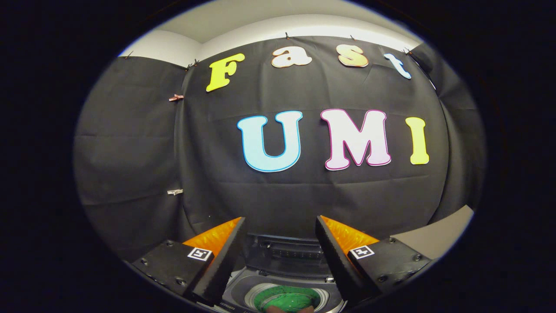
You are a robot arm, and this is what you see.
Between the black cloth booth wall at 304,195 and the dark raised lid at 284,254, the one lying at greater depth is the black cloth booth wall.
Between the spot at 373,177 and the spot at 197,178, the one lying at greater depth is the spot at 197,178.
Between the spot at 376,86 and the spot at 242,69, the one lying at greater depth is the spot at 242,69.
